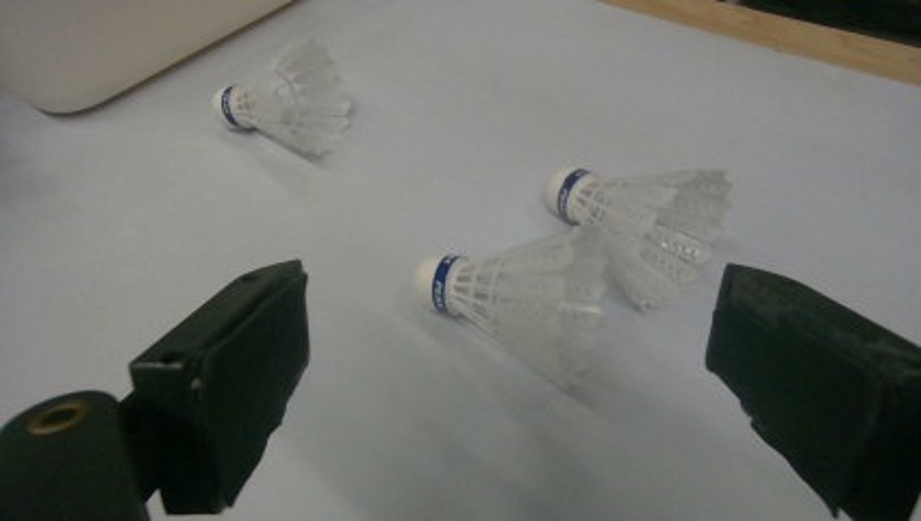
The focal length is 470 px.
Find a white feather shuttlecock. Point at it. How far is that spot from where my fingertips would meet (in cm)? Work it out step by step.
Where the fingertips would meet: pixel (496, 287), depth ≈ 11.2 cm
White feather shuttlecock: pixel (657, 211), depth ≈ 17.6 cm
Forward = object depth - fingertip depth = 17.6 - 11.2 = 6.4 cm
Right of the fingertips ≈ 6.5 cm
Down from the fingertips ≈ -2.5 cm
Distance = √(forward² + right² + down²) = √(6.4² + 6.5² + (-2.5)²) = 9.5 cm
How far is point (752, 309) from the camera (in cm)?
7.8
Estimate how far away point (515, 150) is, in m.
0.281
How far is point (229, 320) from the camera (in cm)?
6.9
